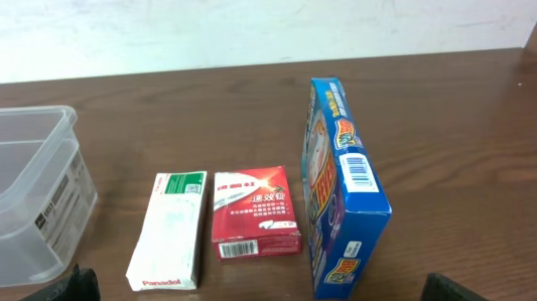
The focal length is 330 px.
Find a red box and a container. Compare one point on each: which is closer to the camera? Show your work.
Red box: at (256, 232), depth: about 25.9 cm
Container: at (18, 191), depth: about 20.6 cm
Comparison: 20.6 < 25.9
Closer: container
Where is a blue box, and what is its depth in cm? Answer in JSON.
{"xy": [346, 200], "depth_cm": 18.4}
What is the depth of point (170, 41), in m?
0.551
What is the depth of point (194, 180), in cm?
31.7
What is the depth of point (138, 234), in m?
0.304
